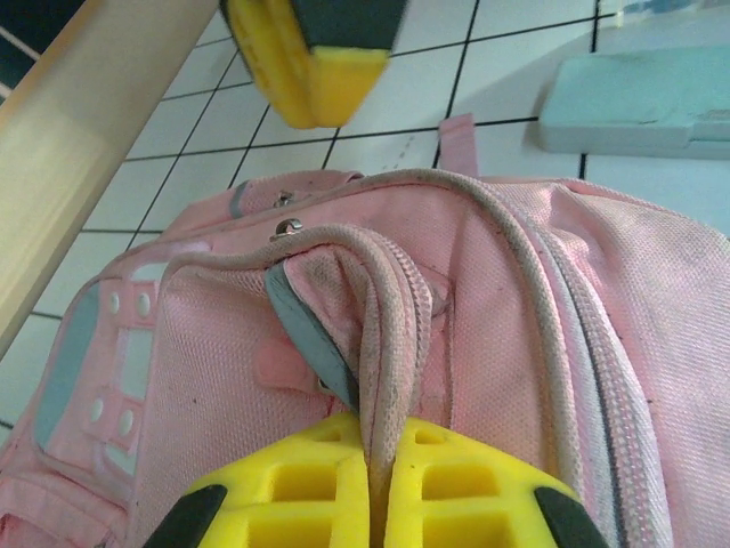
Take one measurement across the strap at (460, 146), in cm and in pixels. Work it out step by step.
Actual size ~ 2.5 cm
Endpoints: (441, 149), (475, 145)
Size in pixels = sqrt((475 - 441)**2 + (149 - 145)**2) = 34 px
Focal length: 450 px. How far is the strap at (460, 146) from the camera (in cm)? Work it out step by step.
Depth = focal length * actual size / size in pixels = 450 * 2.5 / 34 = 33.1 cm
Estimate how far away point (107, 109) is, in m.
0.554
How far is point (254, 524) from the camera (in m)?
0.057
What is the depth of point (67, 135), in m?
0.515
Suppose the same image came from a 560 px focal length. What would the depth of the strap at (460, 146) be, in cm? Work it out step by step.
Depth = focal length * actual size / size in pixels = 560 * 2.5 / 34 = 41.2 cm
